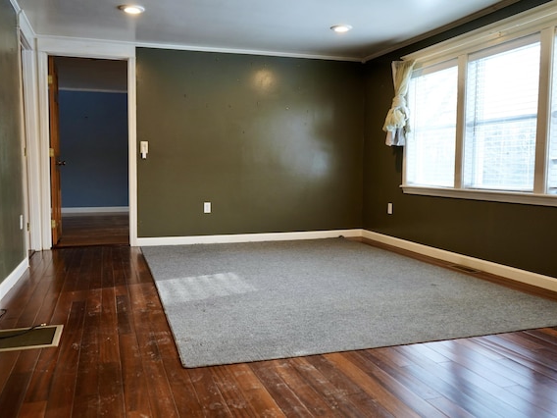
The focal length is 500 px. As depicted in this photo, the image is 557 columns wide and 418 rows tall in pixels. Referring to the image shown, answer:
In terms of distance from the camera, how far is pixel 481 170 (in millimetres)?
4315

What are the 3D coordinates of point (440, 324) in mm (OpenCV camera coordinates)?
(913, 648, 2774)

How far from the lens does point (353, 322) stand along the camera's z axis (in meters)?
2.80

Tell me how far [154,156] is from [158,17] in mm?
1597

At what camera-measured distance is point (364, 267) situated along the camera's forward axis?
14.2ft

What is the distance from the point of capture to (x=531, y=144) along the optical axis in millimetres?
3739

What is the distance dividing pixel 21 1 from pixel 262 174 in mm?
2949

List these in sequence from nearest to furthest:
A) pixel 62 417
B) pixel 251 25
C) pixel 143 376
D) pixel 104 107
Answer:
pixel 62 417 < pixel 143 376 < pixel 251 25 < pixel 104 107

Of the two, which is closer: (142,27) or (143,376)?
(143,376)

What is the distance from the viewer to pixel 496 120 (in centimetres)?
410

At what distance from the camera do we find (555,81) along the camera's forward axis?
11.5 feet

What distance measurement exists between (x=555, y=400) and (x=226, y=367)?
1.32 meters

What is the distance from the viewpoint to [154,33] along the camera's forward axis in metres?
4.97

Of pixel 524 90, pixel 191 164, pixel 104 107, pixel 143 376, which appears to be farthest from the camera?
pixel 104 107

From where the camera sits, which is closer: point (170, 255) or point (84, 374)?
point (84, 374)

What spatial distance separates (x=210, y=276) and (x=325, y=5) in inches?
93.8

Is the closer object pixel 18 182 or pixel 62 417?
pixel 62 417

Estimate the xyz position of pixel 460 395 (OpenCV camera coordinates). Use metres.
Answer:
(0.71, 0.72, 1.91)

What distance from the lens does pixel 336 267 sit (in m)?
4.33

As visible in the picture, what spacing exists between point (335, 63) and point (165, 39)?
2059 millimetres

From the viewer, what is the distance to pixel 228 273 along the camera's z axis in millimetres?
4072

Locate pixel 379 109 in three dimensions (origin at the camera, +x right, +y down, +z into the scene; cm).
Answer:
(118, -117, 580)

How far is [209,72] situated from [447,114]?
2.64 metres
